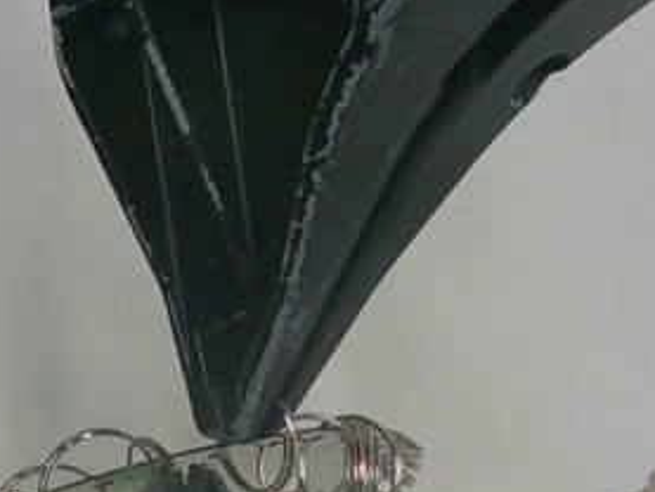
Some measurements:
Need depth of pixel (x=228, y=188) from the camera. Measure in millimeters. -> 147 mm from the camera.
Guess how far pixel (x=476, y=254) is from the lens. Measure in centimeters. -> Depth: 42.6 cm.
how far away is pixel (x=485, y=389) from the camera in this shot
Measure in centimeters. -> About 39.1 cm.
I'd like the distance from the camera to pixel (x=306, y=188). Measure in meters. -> Approximately 0.133 m.
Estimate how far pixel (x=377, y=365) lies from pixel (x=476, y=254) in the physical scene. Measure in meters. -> It comes to 0.083 m.
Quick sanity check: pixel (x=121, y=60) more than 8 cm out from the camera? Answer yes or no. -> yes
